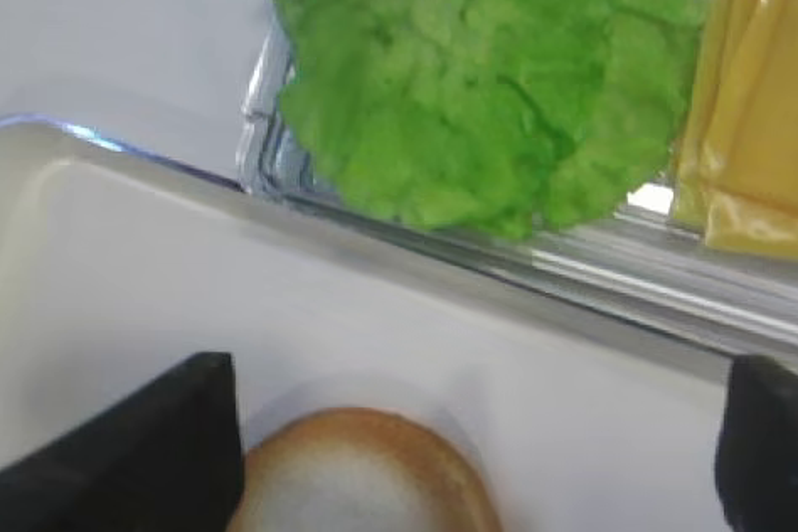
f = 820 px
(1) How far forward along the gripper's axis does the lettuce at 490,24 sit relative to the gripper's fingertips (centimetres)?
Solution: 13.3 cm
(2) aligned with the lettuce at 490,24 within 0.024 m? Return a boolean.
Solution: False
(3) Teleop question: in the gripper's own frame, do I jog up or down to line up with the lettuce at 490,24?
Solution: Up
